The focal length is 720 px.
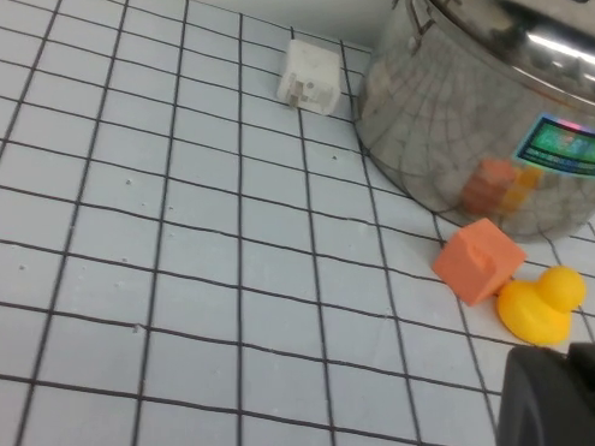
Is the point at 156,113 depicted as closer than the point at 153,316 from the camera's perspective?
No

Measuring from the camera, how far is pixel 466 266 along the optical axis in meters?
0.457

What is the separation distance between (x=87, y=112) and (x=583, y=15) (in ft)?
1.039

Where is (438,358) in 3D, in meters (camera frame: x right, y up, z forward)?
(0.081, -0.078, 0.422)

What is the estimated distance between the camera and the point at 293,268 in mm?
434

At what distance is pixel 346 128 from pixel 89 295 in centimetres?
27.3

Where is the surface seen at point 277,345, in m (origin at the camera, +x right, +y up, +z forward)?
(-0.011, -0.066, 0.388)

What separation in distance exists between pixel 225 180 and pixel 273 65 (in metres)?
0.169

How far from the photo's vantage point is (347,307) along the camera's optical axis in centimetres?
42.7

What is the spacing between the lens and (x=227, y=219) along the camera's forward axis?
1.463ft

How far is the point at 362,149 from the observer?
0.555m

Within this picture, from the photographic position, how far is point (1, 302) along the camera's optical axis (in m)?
0.348

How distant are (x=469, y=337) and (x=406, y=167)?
5.28 inches

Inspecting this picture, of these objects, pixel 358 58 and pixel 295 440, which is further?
pixel 358 58

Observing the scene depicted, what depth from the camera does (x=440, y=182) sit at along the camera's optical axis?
50.7 centimetres

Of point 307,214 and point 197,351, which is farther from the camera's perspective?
point 307,214

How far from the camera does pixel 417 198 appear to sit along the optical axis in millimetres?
524

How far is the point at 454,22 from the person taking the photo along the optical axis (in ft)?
1.477

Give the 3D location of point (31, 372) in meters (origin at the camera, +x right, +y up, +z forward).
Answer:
(-0.120, -0.068, 0.328)

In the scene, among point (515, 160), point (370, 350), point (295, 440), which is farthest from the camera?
point (515, 160)

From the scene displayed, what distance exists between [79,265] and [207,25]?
0.991 ft

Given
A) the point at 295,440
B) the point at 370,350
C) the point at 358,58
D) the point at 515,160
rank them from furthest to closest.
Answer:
the point at 358,58 → the point at 515,160 → the point at 370,350 → the point at 295,440

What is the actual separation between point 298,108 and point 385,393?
0.846 feet
